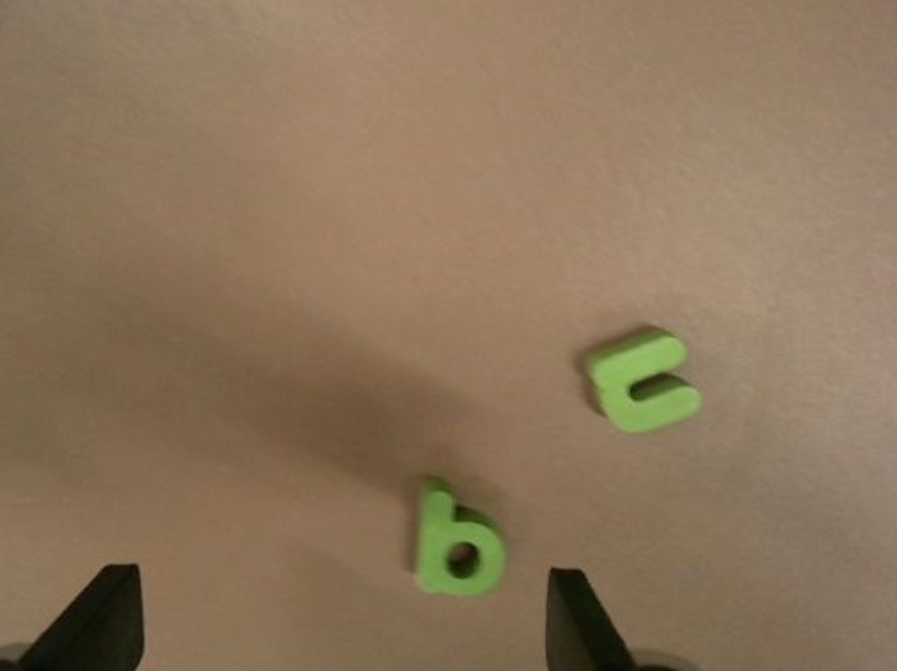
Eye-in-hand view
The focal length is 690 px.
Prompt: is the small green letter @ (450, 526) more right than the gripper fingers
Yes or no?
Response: yes

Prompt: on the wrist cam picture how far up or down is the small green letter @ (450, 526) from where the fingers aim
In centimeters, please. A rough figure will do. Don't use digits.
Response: one centimetre up

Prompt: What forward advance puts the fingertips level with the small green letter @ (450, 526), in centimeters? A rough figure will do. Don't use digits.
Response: three centimetres

